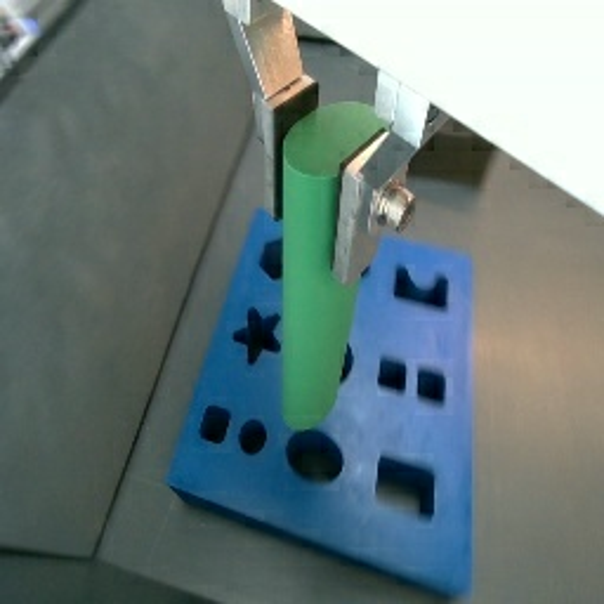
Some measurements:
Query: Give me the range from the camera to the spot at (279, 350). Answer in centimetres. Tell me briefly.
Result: About 33.9cm from the camera.
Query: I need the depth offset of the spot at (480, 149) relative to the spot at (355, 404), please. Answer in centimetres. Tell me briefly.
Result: 13.8cm, approximately.
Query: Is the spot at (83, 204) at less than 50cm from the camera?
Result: Yes
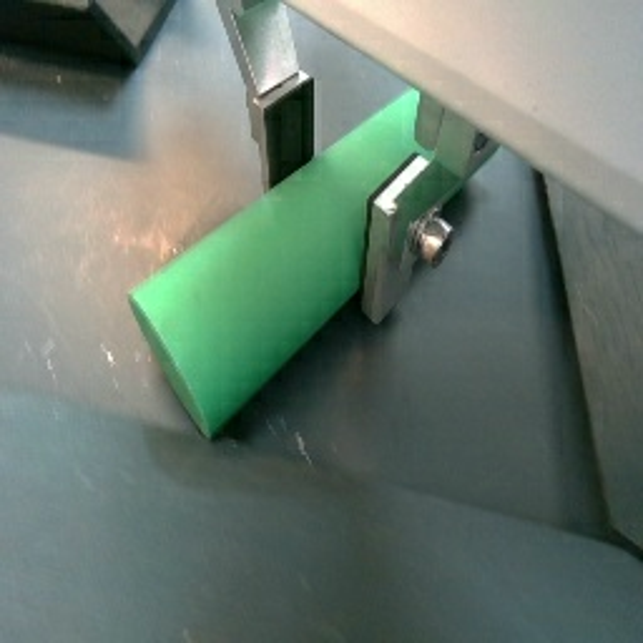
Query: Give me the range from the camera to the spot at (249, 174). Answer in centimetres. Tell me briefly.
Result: About 17.7cm from the camera.
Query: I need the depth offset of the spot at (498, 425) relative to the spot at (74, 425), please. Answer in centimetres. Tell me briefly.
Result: 2.5cm, approximately.
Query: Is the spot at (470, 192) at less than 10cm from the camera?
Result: No
